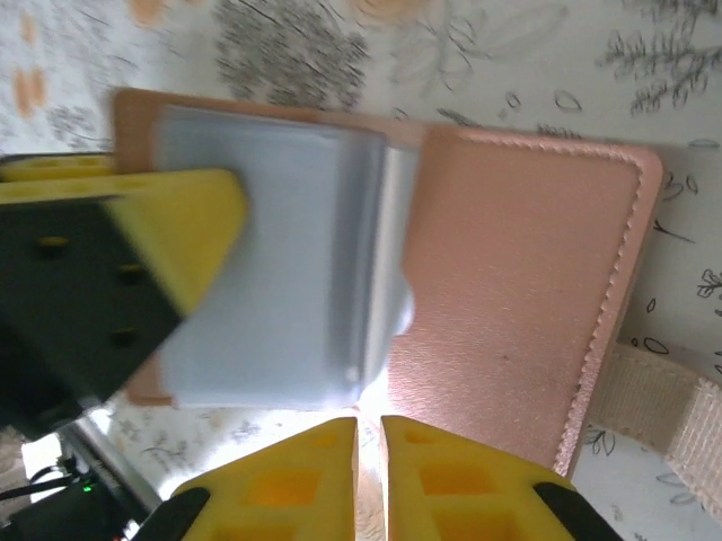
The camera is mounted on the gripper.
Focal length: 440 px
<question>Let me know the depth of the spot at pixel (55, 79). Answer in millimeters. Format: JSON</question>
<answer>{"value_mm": 297}</answer>
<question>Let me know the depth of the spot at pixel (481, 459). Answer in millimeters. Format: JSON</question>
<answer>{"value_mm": 71}</answer>
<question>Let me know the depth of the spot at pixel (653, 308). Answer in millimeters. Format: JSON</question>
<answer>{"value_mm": 100}</answer>
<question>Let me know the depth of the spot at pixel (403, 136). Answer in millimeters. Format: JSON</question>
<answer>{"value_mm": 128}</answer>
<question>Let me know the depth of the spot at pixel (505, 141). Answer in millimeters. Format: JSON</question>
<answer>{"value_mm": 109}</answer>
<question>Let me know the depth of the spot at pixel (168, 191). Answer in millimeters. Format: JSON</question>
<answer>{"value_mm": 109}</answer>
